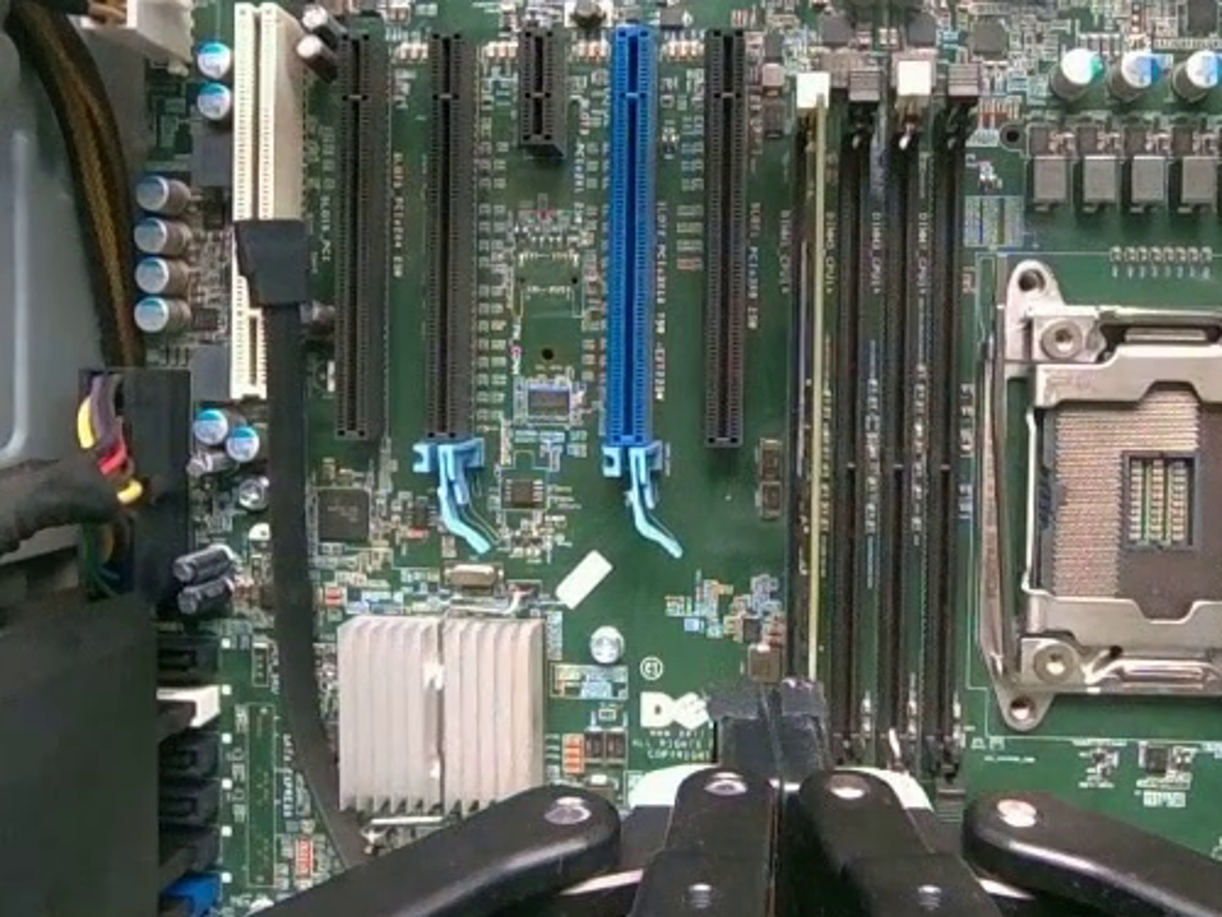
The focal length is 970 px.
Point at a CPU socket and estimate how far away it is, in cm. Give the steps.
Pixel: (1157, 441)
Edges: (1160, 309), (1160, 693)
Apparent size = 693 - 309 = 384 px
Physical size ~ 8.3 cm
Depth = focal length * physical size / apparent size = 970 * 8.3 / 384 = 21.0 cm
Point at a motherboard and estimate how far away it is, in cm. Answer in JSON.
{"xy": [700, 328], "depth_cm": 21.7}
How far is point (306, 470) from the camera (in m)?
0.222
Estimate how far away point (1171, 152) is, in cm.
20.9
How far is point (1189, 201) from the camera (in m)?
0.205
